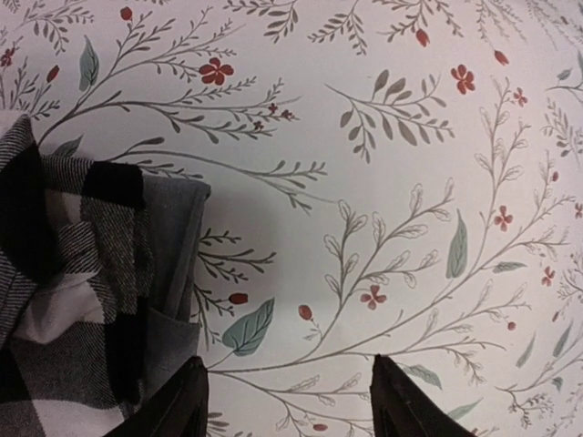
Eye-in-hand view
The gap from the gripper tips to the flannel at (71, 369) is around 76 mm.
